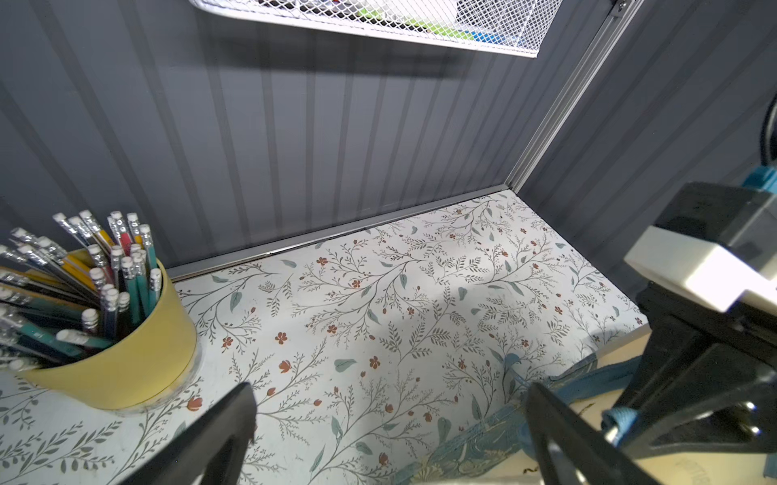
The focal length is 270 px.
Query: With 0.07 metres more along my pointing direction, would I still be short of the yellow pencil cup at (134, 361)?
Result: Yes.
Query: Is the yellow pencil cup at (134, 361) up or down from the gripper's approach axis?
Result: Down.
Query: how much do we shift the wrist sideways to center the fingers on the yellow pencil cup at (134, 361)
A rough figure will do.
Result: Left: 22 centimetres.
